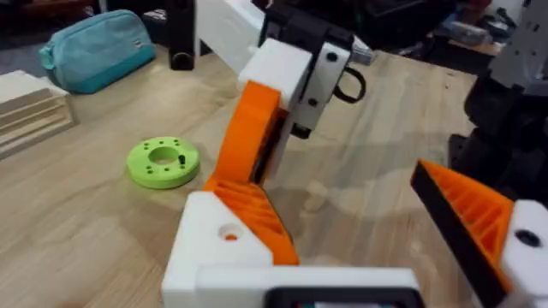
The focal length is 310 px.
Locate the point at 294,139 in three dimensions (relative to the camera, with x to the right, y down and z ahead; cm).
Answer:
(3.7, -2.9, 50.0)

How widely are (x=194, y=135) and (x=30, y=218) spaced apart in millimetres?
224

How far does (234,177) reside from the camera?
0.516 ft

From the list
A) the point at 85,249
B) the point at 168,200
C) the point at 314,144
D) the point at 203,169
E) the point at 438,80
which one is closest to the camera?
the point at 85,249

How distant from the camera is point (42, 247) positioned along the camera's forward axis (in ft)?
0.999

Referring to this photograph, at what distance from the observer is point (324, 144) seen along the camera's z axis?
0.501 m

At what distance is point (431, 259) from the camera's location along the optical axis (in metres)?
0.348

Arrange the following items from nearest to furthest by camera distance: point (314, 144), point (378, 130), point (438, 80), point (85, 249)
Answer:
1. point (85, 249)
2. point (314, 144)
3. point (378, 130)
4. point (438, 80)

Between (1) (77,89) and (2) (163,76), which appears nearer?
(1) (77,89)

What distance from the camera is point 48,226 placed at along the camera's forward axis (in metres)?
0.323

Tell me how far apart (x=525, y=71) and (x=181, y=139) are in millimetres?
409

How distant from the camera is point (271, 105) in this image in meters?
0.162

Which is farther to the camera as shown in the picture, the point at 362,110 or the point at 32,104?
the point at 362,110

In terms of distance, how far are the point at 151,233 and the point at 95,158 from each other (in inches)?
6.14

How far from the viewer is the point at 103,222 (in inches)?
13.18

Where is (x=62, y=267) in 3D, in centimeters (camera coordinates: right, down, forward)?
(-19.5, 10.3, 29.1)

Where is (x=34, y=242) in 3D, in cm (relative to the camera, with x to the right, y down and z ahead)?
(-23.4, 8.4, 30.8)

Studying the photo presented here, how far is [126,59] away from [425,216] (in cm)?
58.2

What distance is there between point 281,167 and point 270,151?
0.243 m

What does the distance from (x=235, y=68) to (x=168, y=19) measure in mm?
85

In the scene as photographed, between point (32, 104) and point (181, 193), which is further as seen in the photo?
point (32, 104)

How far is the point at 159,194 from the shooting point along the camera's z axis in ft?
1.230

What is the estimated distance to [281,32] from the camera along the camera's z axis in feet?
0.693
